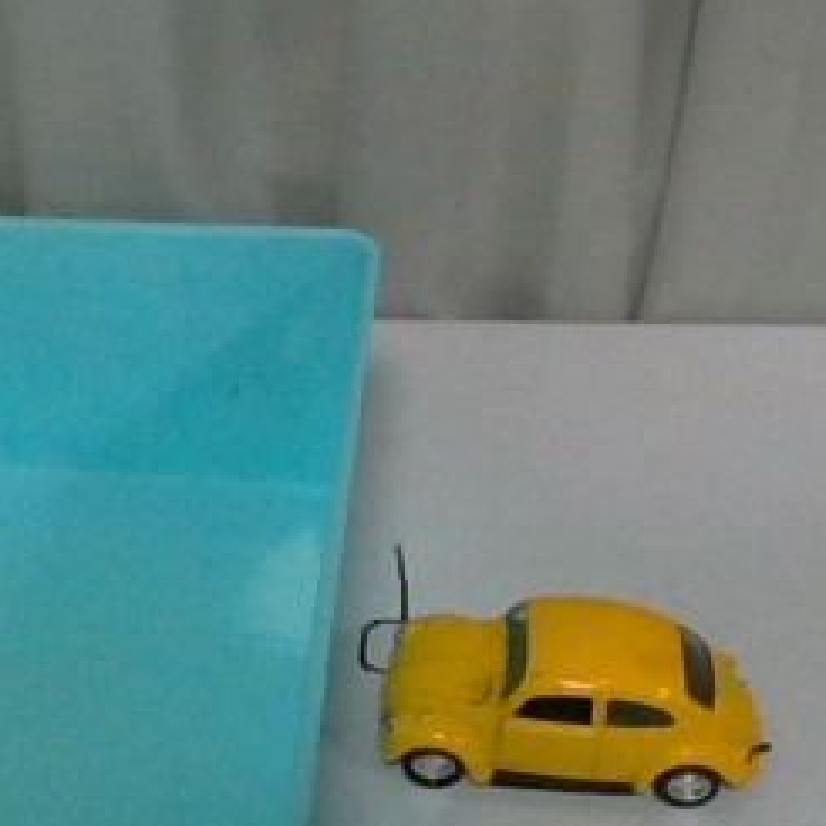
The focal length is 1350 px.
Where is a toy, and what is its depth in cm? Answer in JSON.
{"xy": [581, 692], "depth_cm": 35.6}
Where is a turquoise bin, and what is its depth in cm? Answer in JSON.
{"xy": [129, 396], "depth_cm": 46.6}
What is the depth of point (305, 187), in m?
0.546
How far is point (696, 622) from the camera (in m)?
0.434
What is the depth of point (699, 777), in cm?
36.6
